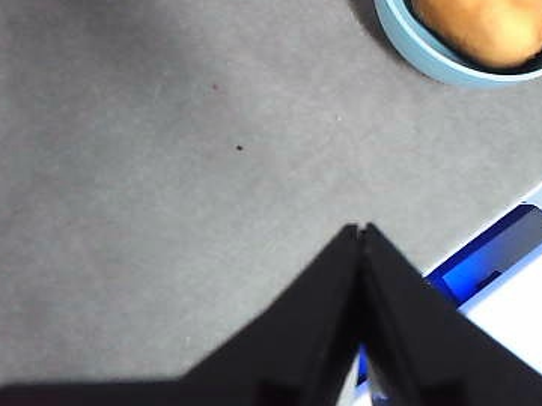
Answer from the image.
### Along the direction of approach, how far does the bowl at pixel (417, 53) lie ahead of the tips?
approx. 0.252 meters

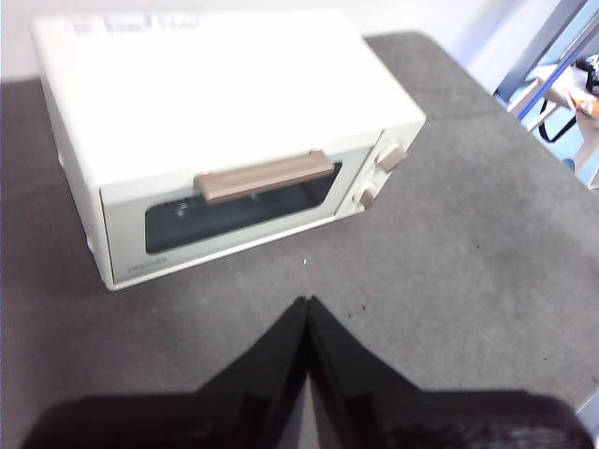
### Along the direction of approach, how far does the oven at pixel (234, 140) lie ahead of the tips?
approx. 0.278 meters

